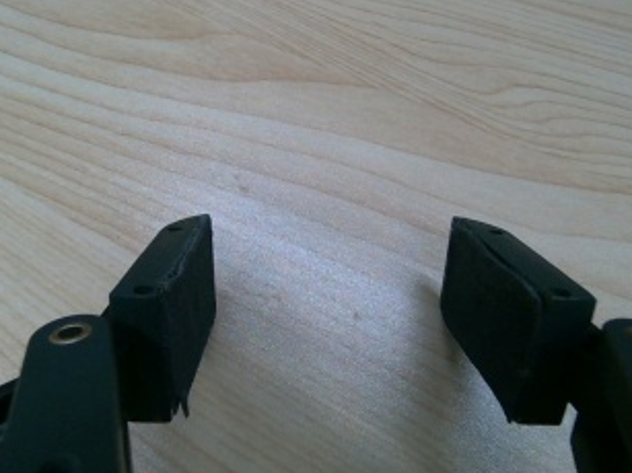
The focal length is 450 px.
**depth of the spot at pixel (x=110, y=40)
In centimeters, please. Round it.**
15cm

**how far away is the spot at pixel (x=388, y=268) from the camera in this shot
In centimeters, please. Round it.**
11cm

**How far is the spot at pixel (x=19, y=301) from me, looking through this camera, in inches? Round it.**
4in

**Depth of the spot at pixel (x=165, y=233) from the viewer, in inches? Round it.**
3in

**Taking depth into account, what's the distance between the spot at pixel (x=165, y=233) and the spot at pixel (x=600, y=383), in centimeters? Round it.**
7cm

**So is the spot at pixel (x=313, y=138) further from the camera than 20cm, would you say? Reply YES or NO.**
NO

